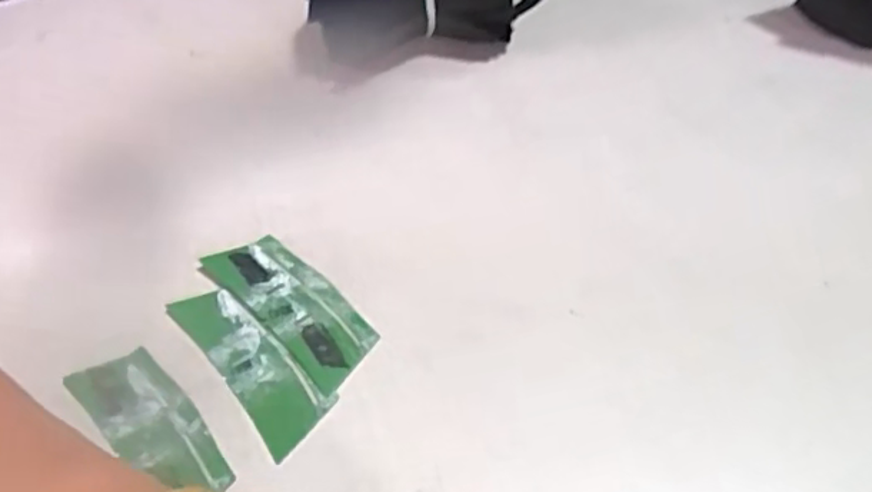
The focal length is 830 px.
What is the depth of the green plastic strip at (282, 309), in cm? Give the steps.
Edge pixels: (216, 253), (343, 381)
True size ~ 6.3 cm
Size in the image = sqrt((343 - 216)**2 + (381 - 253)**2) = 180 px
Distance from the camera = focal length * true size / size in the image = 830 * 6.3 / 180 = 29.1 cm
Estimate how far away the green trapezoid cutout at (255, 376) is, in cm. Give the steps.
Edge pixels: (200, 295), (304, 438)
True size ~ 5.9 cm
Size in the image = sqrt((304 - 200)**2 + (438 - 295)**2) = 177 px
Distance from the camera = focal length * true size / size in the image = 830 * 5.9 / 177 = 27.7 cm
